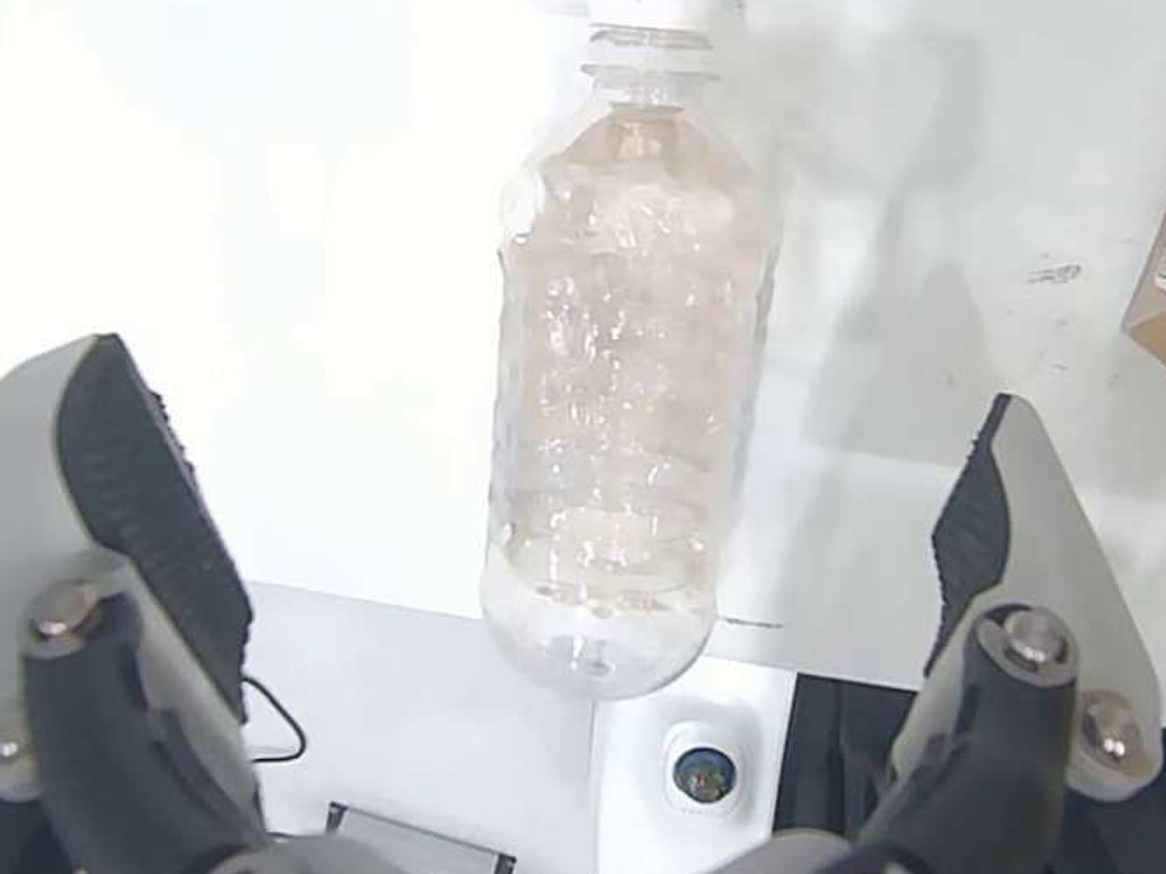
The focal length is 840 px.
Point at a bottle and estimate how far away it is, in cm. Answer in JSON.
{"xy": [644, 235], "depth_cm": 18.8}
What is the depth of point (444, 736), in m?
1.183
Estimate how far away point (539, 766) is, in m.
1.184
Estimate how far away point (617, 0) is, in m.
0.178
